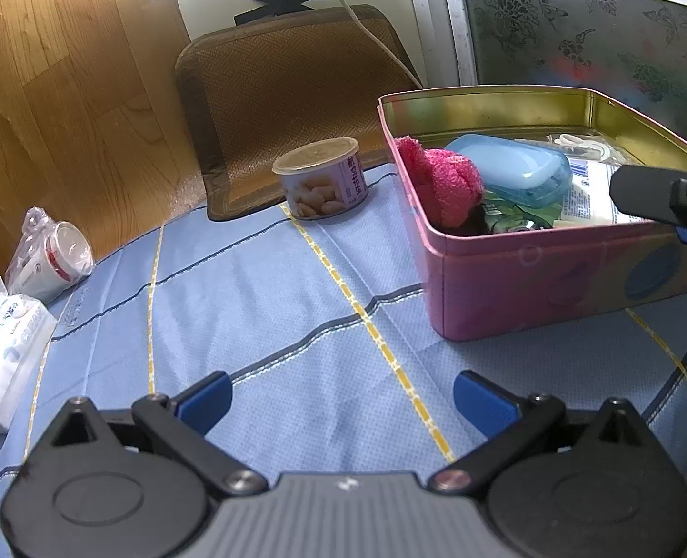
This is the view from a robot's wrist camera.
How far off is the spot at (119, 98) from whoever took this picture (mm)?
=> 391 millimeters.
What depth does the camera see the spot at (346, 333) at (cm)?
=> 21.5 centimeters.
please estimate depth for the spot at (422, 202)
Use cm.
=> 25.4 centimeters.
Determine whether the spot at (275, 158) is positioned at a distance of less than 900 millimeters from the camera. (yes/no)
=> Yes.
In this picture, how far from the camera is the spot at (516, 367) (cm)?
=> 17.0 centimeters.
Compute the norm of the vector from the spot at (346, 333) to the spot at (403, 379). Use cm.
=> 4.9 centimeters.
